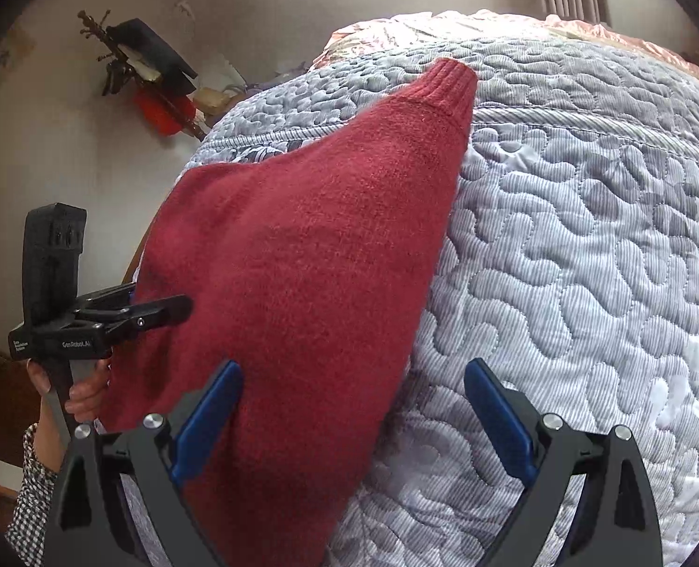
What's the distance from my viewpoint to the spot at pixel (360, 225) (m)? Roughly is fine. 0.11 meters
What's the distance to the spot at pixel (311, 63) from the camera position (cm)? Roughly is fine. 162 centimeters
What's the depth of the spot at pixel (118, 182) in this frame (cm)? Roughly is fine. 141 centimeters
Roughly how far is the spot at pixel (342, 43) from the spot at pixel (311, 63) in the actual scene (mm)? 1047 millimeters
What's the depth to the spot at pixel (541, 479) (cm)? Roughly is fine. 5 centimeters
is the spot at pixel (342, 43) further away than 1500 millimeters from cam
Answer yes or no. No
